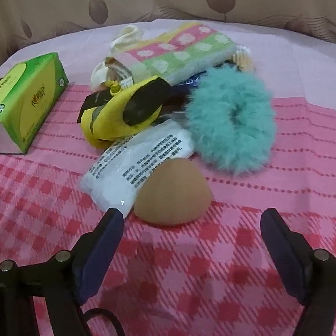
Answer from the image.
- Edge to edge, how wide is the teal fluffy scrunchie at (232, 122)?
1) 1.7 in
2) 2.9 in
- 2
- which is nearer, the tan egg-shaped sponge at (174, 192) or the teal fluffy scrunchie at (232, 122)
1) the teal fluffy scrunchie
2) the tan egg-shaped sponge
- 2
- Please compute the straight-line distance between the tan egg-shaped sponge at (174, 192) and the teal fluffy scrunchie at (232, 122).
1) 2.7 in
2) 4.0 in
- 1
